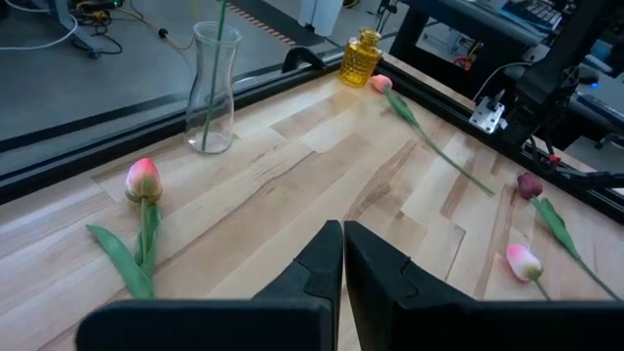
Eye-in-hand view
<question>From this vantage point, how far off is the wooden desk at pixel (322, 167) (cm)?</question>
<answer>43.3 cm</answer>
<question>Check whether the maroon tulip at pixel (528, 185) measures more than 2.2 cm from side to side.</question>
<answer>Yes</answer>
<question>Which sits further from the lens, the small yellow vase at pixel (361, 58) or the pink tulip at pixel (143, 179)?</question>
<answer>The small yellow vase</answer>
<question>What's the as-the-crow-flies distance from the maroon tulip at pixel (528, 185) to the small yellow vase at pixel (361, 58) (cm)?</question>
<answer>36.9 cm</answer>
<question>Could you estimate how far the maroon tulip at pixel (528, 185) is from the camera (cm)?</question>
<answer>52.0 cm</answer>
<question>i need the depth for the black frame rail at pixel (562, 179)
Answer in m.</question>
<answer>0.581 m</answer>
